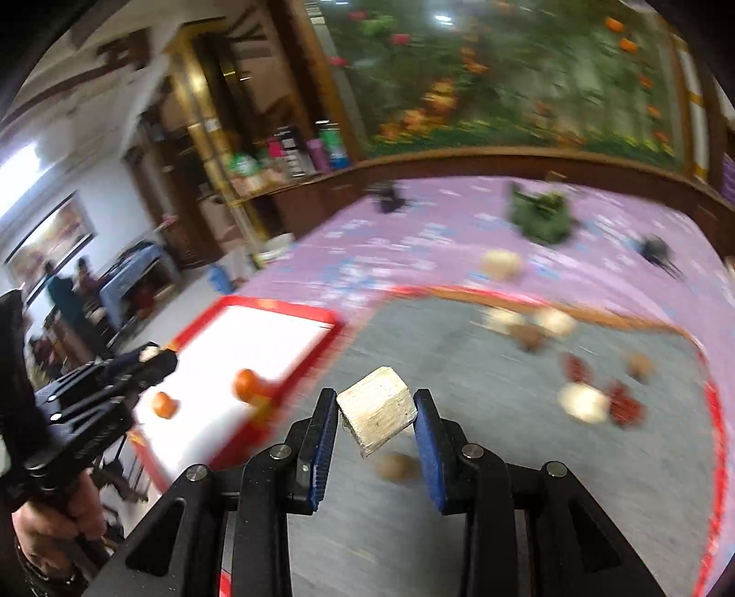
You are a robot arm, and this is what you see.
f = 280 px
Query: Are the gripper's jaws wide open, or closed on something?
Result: Closed on a pale block
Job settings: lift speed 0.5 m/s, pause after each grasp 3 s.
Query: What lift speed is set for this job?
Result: The lift speed is set to 0.5 m/s.
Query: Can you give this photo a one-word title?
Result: Gripping
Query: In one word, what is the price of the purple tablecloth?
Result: Unknown
Query: Along the viewing direction, how far away is the pale cut block near (377, 409)?
Result: 0.108 metres
